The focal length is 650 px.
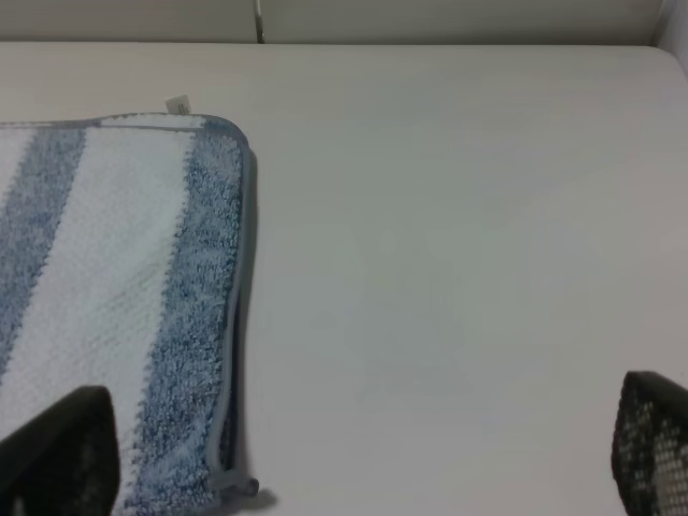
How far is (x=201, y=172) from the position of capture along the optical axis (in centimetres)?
51.1

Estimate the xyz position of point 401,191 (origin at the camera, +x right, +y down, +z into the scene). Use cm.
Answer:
(4.5, -5.5, 53.6)

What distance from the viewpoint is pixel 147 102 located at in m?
0.61

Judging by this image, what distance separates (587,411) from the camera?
0.41 meters

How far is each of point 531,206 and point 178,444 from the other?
321mm

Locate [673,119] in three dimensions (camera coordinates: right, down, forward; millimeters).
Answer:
(295, -126, 598)

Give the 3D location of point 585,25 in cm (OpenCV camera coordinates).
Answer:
(24.9, -24.4, 68.9)

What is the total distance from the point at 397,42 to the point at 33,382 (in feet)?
1.60

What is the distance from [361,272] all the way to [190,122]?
8.26 inches

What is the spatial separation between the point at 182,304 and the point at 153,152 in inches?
6.30

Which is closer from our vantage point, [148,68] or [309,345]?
[309,345]

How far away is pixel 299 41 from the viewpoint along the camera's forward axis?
69.3cm

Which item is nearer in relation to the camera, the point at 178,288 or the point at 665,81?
the point at 178,288

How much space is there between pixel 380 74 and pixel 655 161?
0.26 m

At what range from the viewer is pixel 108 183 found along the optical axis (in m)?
0.52

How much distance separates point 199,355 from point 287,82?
12.67 inches

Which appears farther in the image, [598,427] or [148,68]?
[148,68]

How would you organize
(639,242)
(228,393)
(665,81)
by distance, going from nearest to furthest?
(228,393) → (639,242) → (665,81)

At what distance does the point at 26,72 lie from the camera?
63.8 centimetres

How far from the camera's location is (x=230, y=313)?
17.32 inches

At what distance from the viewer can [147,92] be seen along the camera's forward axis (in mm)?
618

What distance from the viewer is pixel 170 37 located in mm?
687

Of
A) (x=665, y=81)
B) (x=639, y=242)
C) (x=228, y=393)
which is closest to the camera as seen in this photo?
(x=228, y=393)
